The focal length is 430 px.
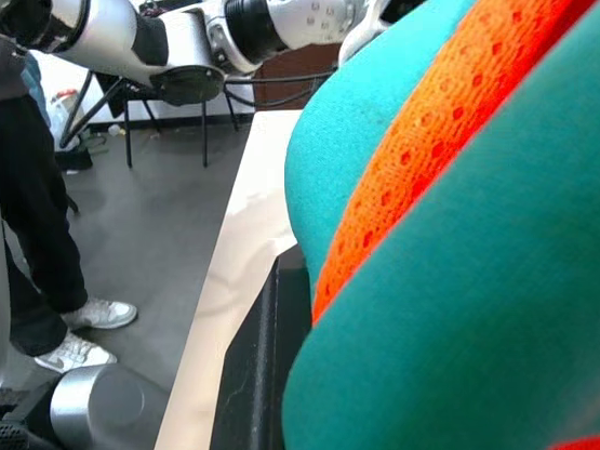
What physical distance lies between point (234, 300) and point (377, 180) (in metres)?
0.33

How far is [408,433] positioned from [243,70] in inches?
14.38

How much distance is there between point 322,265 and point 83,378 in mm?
399

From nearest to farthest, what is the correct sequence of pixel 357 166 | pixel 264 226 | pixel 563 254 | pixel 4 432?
pixel 563 254
pixel 357 166
pixel 4 432
pixel 264 226

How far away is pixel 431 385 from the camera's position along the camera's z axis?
0.05 m

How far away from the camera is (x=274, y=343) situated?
0.215 ft

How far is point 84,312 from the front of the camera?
42.81 inches

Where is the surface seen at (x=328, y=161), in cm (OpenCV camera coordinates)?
(0.5, -1.1, 7.2)

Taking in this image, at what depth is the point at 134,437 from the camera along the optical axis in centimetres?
39.9

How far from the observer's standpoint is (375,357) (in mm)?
53

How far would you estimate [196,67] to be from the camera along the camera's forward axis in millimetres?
351

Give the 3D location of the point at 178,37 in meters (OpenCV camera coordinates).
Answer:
(-0.098, -0.153, 0.343)

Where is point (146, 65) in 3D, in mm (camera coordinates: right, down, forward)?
(-121, -126, 334)

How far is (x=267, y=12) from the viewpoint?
1.094 ft

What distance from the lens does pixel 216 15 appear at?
0.35 metres

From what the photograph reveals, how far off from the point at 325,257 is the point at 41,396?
0.41 m

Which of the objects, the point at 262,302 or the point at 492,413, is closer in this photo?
the point at 492,413

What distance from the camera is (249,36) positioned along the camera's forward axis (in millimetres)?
347

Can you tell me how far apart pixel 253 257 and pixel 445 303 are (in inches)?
14.36

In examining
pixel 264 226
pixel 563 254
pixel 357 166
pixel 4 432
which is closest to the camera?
pixel 563 254

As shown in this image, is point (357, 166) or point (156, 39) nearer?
point (357, 166)
